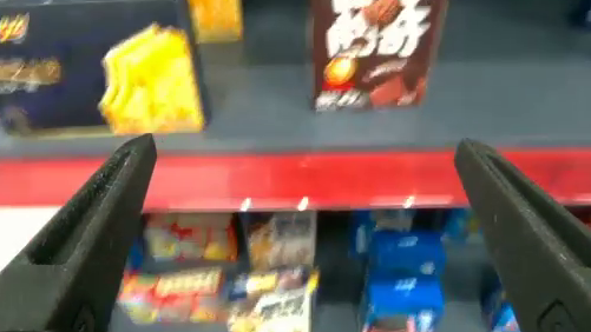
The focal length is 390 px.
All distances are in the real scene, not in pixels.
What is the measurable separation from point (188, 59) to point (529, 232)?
22.9 cm

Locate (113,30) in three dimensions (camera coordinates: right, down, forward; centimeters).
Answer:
(-11.5, -8.7, 24.5)

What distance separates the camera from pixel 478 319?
63.2cm

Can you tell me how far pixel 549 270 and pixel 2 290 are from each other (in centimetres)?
10.5

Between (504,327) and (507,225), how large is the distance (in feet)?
2.008

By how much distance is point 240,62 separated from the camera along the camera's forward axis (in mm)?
388

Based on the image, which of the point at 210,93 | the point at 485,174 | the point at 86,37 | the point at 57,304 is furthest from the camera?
the point at 210,93

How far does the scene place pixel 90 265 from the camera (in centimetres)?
7.6

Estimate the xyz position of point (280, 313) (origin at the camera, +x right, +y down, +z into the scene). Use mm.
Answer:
(-19, 190, 504)

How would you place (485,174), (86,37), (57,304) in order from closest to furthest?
(57,304)
(485,174)
(86,37)

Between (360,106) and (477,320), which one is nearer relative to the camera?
(360,106)

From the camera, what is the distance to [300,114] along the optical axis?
1.048 feet

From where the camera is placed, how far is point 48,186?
0.286 m

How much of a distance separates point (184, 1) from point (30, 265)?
0.210 m

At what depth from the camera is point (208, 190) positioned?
0.949 feet

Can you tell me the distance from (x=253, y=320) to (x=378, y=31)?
38.6cm

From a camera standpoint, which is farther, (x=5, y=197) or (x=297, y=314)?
(x=297, y=314)

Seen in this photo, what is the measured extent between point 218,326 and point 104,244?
1.877ft

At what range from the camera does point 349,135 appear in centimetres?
29.7

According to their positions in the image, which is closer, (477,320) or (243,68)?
(243,68)

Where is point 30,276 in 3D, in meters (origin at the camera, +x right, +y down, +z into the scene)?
(-0.049, 0.020, 0.069)

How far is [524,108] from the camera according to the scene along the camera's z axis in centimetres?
32.8

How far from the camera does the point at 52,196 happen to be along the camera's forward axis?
11.40 inches
